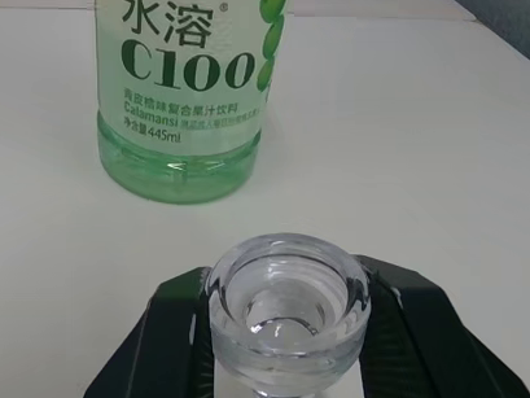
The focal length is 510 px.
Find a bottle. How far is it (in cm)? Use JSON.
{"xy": [189, 5], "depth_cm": 13.9}
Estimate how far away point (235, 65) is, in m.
0.157
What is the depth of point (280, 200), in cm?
19.6
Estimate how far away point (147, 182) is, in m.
0.178
